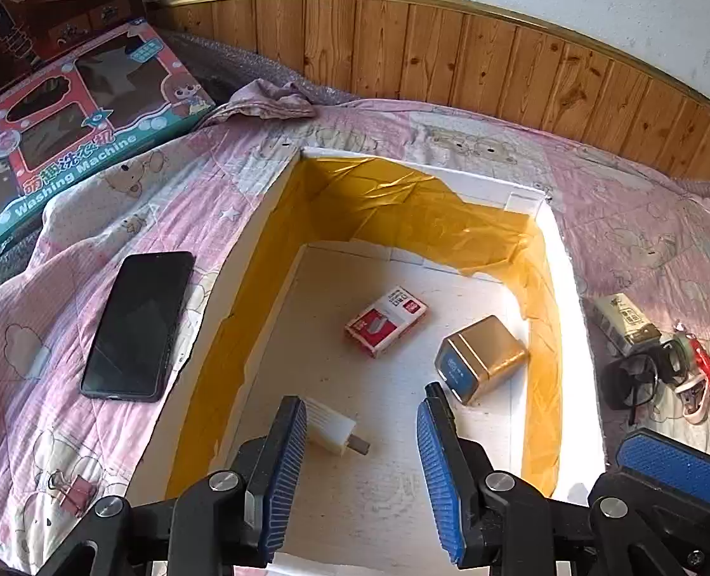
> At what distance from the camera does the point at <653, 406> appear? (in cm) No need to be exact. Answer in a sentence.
Seen from the camera, the point at <653, 406> lies at a depth of 30 centimetres.
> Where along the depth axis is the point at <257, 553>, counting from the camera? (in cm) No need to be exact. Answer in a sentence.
Seen from the camera, the point at <257, 553> lies at a depth of 6 centimetres.
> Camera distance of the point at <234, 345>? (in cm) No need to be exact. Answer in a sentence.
In camera coordinates, the point at <234, 345> has a depth of 27 centimetres.
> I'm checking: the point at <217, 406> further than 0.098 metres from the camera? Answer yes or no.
Yes
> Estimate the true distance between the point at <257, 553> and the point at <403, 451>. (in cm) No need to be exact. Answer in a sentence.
distance from the point at <257, 553> to the point at <403, 451> is roughly 23 centimetres
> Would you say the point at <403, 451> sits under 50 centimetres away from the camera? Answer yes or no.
Yes
